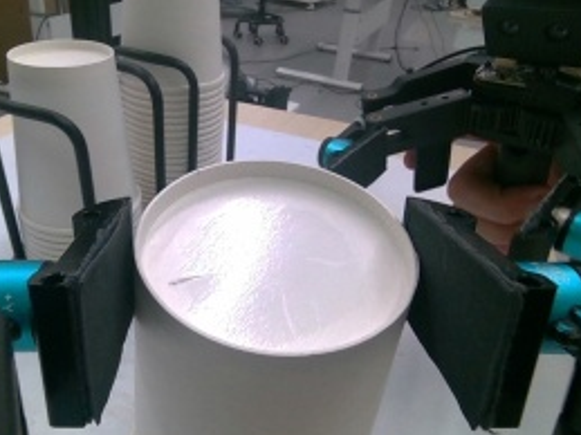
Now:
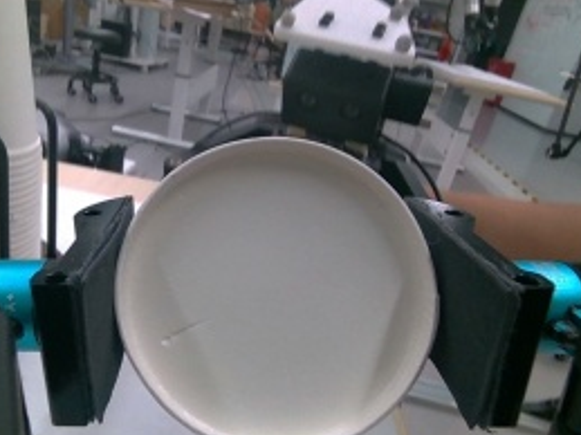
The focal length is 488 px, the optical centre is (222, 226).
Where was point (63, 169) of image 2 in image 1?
[239, 105]
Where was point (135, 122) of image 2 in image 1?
[300, 63]
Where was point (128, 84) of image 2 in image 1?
[294, 23]
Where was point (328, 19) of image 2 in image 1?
out of view
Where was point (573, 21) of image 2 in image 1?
out of view
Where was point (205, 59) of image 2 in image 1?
out of view
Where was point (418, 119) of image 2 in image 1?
out of view
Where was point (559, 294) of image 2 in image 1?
on the gripper
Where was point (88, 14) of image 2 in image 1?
out of view
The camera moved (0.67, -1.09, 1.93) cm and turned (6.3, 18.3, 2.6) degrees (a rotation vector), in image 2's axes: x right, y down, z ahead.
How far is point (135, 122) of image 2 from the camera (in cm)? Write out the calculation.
Match in image 1: (300, 63)
Lens distortion: small
Corrected for the turn = (300, 63) rotated by (-6.3, -18.3, -2.6) degrees = (137, 121)
Shift in x = 137 − 135 = 2 px, too small to triangulate
Depth by eye ≈ 303.6 cm
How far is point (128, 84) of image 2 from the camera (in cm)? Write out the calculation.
Match in image 1: (294, 23)
Lens distortion: small
Corrected for the turn = (294, 23) rotated by (-6.3, -18.3, -2.6) degrees = (129, 83)
Shift in x = 129 − 128 = 1 px, too small to triangulate
Depth by eye ≈ 387.3 cm
